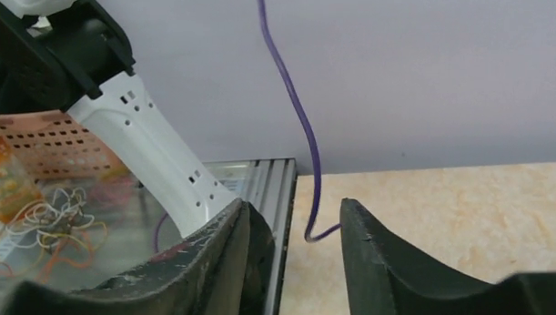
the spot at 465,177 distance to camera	0.66 m
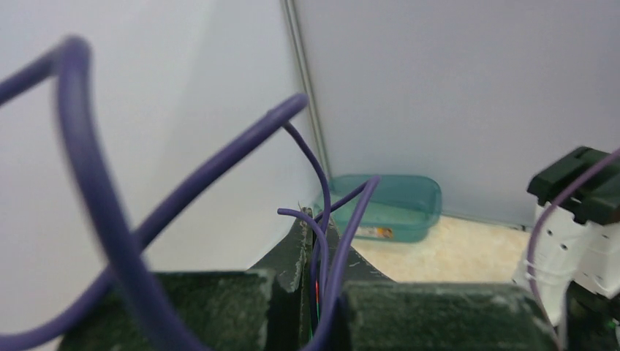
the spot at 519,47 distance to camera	0.70 m
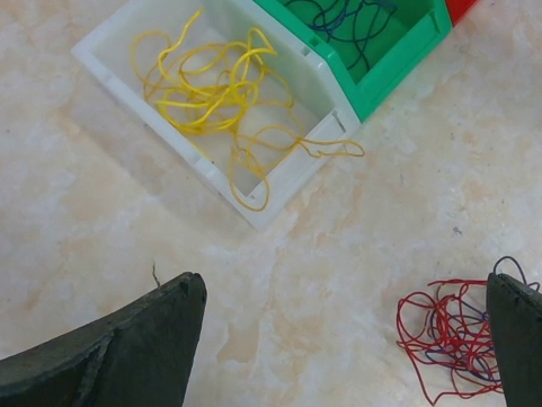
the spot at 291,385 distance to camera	0.38 m
